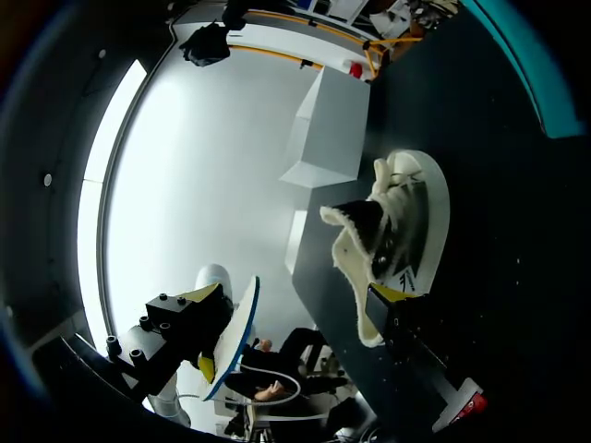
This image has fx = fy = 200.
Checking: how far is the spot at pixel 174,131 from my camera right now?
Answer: Maybe 1.37 m.
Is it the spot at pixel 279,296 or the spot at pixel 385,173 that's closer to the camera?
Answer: The spot at pixel 385,173 is closest.
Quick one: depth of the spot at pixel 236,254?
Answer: 1.55 m.
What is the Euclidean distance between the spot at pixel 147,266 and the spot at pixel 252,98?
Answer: About 1.83 m.
